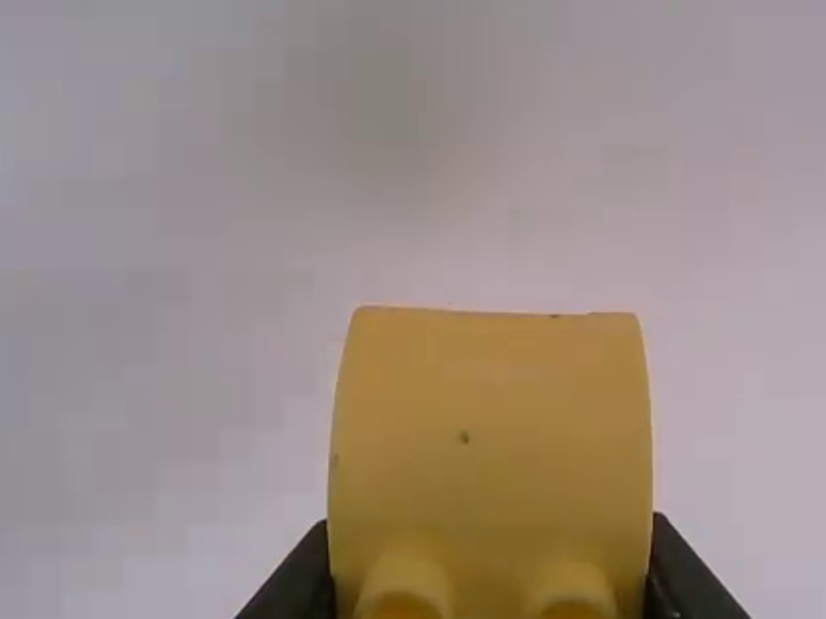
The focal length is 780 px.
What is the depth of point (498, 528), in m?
0.077
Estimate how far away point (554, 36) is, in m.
0.149
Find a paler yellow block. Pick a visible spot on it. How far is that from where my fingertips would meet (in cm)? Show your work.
Where the fingertips would meet: pixel (496, 560), depth ≈ 9.5 cm
Paler yellow block: pixel (490, 454), depth ≈ 7.8 cm
Forward = object depth - fingertip depth = 7.8 - 9.5 = -1.7 cm
Right of the fingertips ≈ -0.1 cm
Down from the fingertips ≈ -1.7 cm
Total distance = sqrt(forward^2 + right^2 + down^2) = sqrt((-1.7)^2 + (-0.1)^2 + (-1.7)^2) = 2.4 cm
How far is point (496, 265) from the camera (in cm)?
16.9
